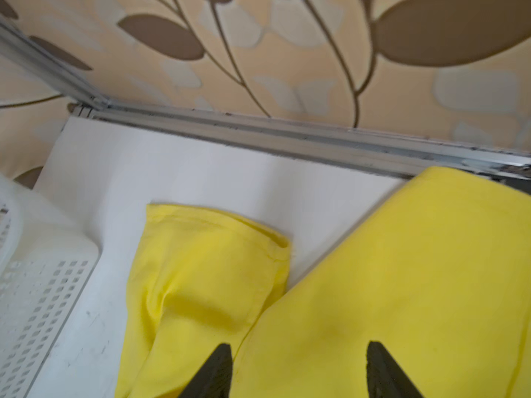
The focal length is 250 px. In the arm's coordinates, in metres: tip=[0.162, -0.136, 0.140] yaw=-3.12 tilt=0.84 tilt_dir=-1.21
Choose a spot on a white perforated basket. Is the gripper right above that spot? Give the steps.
White perforated basket: at (14, 258)
Spot straight below the gripper: (347, 330)
Gap right in the picture ≈ -0.298 m
Gap up in the picture ≈ 0.054 m
Picture right, in the arm's axes = (cos(yaw), sin(yaw)) = (cos(-3.12), sin(-3.12)) = (-1.000, -0.022)
Picture up, in the arm's axes = (-sin(yaw), cos(yaw)) = (0.022, -1.000)
Move = gap right * picture right + gap up * picture up = -0.298 * (-1.000, -0.022) + 0.054 * (0.022, -1.000) = (0.299, -0.047) m
Goal = tip + move = (0.162, -0.136) + (0.299, -0.047) = (0.461, -0.183) m
Length of the move = sqrt(0.299^2 + (-0.047)^2) = 0.303 m
Lined up (within 0.02 m)? 0.303 >= 0.02, so no
